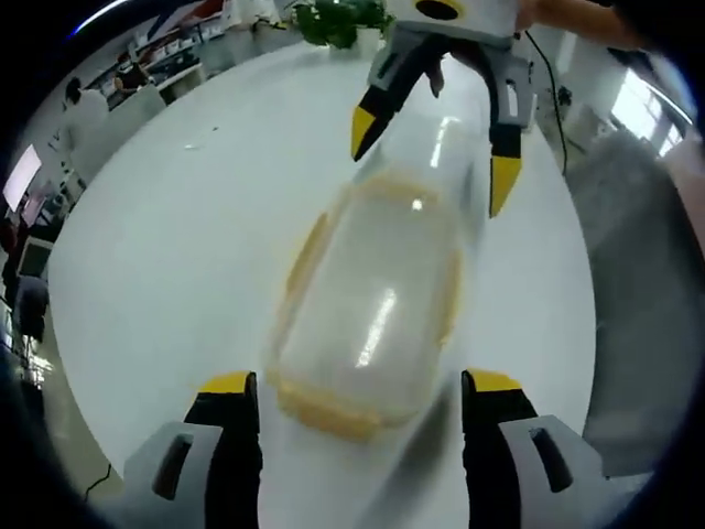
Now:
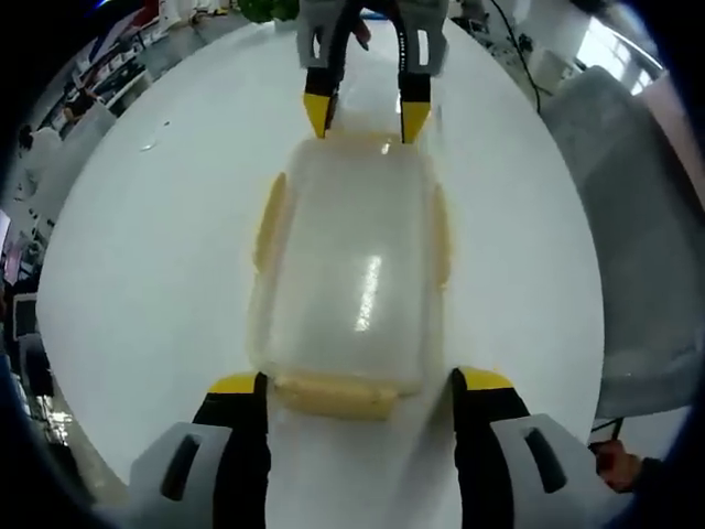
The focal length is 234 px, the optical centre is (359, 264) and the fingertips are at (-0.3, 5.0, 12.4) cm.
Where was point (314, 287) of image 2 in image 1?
[332, 315]
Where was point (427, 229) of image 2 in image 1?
[440, 284]
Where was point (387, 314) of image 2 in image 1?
[388, 352]
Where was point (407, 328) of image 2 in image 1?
[403, 366]
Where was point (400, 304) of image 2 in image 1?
[402, 344]
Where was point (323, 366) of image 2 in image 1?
[325, 384]
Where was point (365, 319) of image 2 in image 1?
[368, 353]
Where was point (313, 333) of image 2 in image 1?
[323, 354]
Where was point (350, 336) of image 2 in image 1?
[353, 364]
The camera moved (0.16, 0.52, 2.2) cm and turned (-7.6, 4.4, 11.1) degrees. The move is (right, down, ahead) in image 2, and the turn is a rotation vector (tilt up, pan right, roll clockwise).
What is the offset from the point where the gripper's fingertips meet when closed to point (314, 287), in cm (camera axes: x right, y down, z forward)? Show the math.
Same point in image 1: (332, 315)
Lens distortion: small
Corrected for the turn = (332, 315) rotated by (7.6, -4.4, -11.1) degrees = (322, 290)
Shift in x = 322 − 314 = 8 px, too small to triangulate
Estimated depth ≈ 14.0 cm
Right of the camera = (x − centre x) × depth ÷ focal length = (314 − 359) × 14.0 ÷ 234 = -2.7 cm
Down from the camera = (y − centre y) × depth ÷ focal length = (287 − 264) × 14.0 ÷ 234 = 1.4 cm
Offset = (right, down, depth) − fingertips = (-2.7, 1.4, 14.0) − (-0.3, 5.0, 12.4) = (-2.4, -3.6, 1.6) cm
Between the fingers? no
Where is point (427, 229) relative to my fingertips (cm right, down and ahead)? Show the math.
Same point in image 1: (440, 284)
Lens distortion: too large to triangulate
Estimated depth ≈ 15.3 cm
Right of the camera ≈ 4.7 cm
Down from the camera ≈ -2.4 cm
Offset = (right, down, depth) − fingertips = (4.7, -2.4, 15.3) − (-0.3, 5.0, 12.4) = (5.0, -7.4, 2.9) cm
Between the fingers? no
